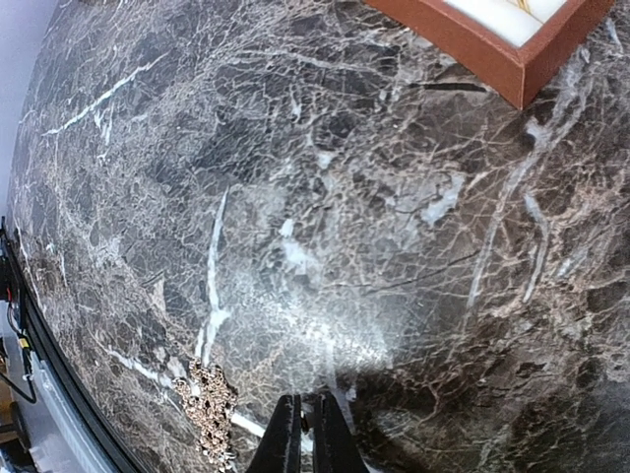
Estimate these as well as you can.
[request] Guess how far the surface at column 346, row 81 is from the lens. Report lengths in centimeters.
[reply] approx. 9.6 centimetres
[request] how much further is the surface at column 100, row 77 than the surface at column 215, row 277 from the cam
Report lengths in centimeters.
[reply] approx. 7.9 centimetres
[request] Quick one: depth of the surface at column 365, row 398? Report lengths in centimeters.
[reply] approx. 9.1 centimetres
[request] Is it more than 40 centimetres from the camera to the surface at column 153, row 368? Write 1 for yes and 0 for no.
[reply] 0
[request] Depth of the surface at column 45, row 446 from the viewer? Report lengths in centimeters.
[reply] approx. 33.7 centimetres
